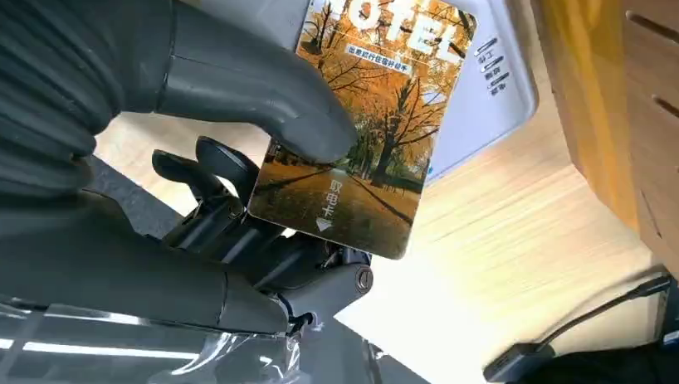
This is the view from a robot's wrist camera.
Q1. The spot at pixel x=643, y=357 or the spot at pixel x=508, y=318: which one is nearer the camera?
A1. spot at pixel x=508, y=318

Q2. The spot at pixel x=646, y=366 or the spot at pixel x=472, y=324: which one is nearer the camera?
A2. spot at pixel x=472, y=324

Q3. The spot at pixel x=642, y=319 or the spot at pixel x=354, y=315: which one is nearer the camera?
A3. spot at pixel x=354, y=315

